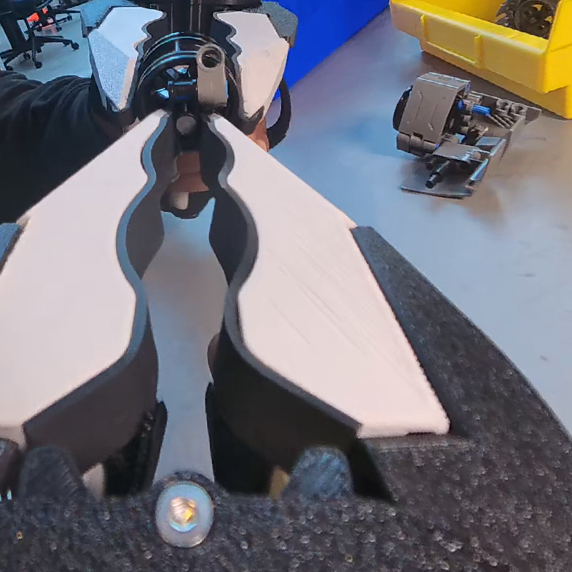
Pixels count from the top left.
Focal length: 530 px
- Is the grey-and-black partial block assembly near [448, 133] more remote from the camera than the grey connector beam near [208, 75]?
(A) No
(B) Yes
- (B) Yes
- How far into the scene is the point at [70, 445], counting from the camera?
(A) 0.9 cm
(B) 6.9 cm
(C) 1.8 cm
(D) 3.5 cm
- (B) 6.9 cm
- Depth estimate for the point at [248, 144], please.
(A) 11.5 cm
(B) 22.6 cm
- (A) 11.5 cm
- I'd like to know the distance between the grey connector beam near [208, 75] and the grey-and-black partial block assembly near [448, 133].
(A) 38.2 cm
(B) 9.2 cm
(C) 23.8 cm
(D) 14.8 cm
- (C) 23.8 cm
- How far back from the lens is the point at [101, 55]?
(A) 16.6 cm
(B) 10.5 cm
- (A) 16.6 cm
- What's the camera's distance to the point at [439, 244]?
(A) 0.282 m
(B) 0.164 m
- (A) 0.282 m
